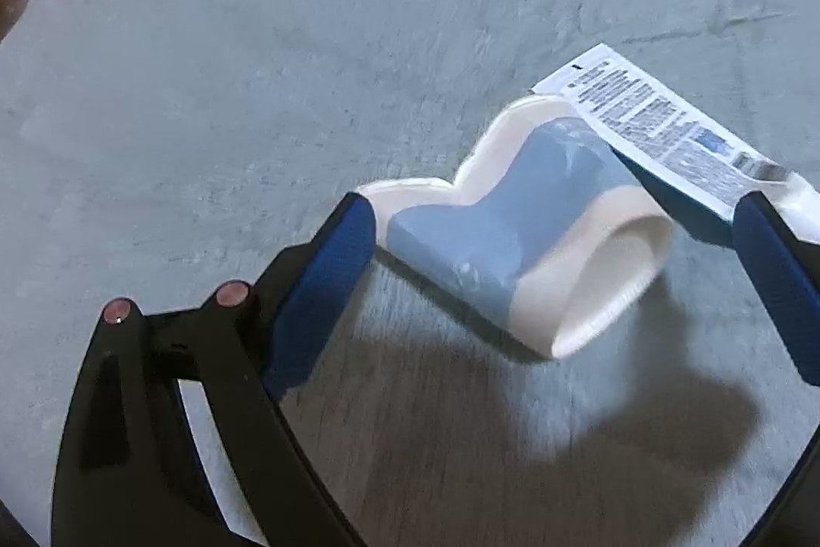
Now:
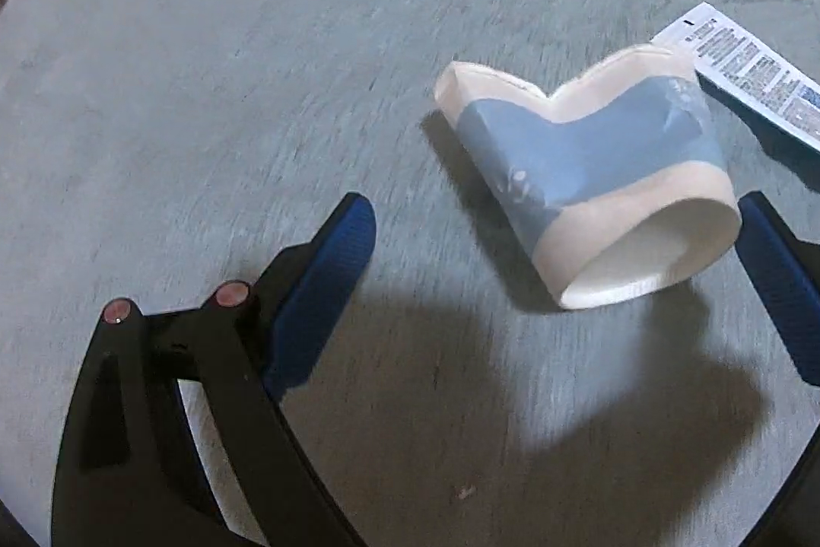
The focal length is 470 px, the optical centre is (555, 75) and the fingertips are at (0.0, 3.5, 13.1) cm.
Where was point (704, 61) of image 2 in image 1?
[584, 107]
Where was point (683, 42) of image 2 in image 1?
[565, 88]
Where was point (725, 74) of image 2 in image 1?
[604, 121]
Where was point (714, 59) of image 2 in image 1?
[596, 105]
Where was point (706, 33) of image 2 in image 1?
[593, 77]
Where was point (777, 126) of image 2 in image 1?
[654, 175]
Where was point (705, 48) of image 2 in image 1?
[588, 93]
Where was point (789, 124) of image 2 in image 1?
[668, 172]
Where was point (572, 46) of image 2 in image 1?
[453, 99]
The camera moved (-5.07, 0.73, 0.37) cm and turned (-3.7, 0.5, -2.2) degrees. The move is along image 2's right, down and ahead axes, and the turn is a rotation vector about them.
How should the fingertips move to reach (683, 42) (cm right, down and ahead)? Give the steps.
Match in image 1: (565, 88)
Lens distortion: small
Corrected for the turn = (565, 88) rotated by (3.7, -0.5, 2.2) degrees = (561, 58)
Disparity in x = 561 - 683 = -122 px
Pixels from centre = 561 - 555 = 6 px
Depth = (focal length * move right - pixels from centre * move ahead) / disparity = (470 * (-5.07) - 6 * 0.37) / (-122) = (-2382.9 - 2.22) / (-122) = -2385.12 / (-122) = 19.6 cm
Right of the camera ≈ 5.5 cm
Down from the camera ≈ -1.4 cm
Offset = (right, down, depth) - fingertips = (5.5, -1.4, 19.6) - (0.0, 3.5, 13.1) = (5.5, -4.9, 6.5) cm
Is that point where the fingertips would close? no
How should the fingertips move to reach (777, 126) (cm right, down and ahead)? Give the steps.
Match in image 1: (654, 175)
Lens distortion: too large to triangulate
Depth by eye ≈ 16.1 cm
Right of the camera ≈ 8.3 cm
Down from the camera ≈ 1.9 cm
Offset = (right, down, depth) - fingertips = (8.3, 1.9, 16.1) - (0.0, 3.5, 13.1) = (8.3, -1.6, 3.0) cm
Is that point where the fingertips would close? no
